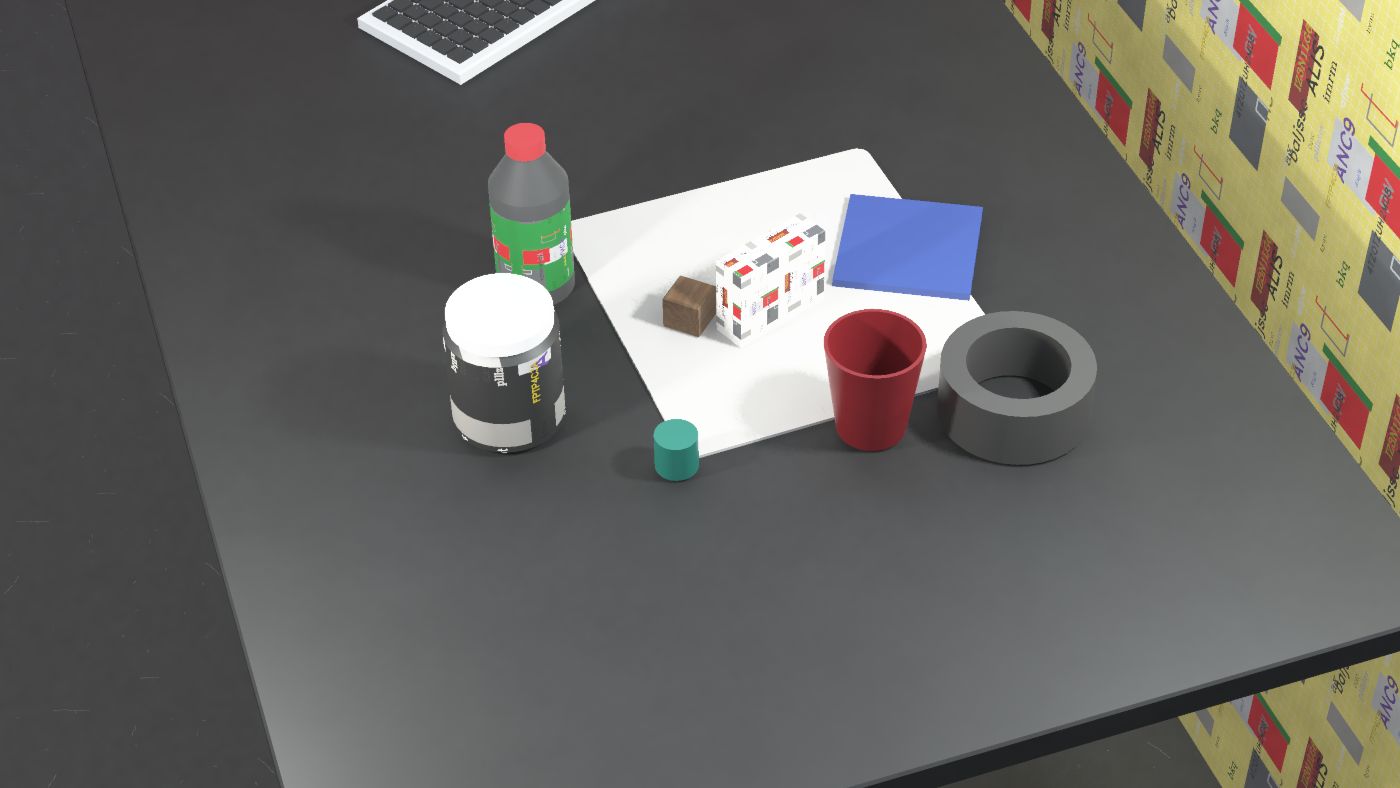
distance camera the cup at pixel (873,375) -> 1.70 m
How far away does the spot at (495,57) sit from the point where this was shot? -> 2.11 m
How far is the cylinder at pixel (676,449) from me, looking through this camera? -> 1.72 m
Is the tile at pixel (908,247) less than 3.6 m away from where the picture was taken? Write 1 for yes and 0 for no. -> 1
From the camera, how far is the jar at pixel (504,363)? -> 1.70 m
Is the spot at (1055,545) in excess of 3 m from the lens? Write 1 for yes and 0 for no. -> 0
the depth at the spot at (768,438)? -> 1.77 m
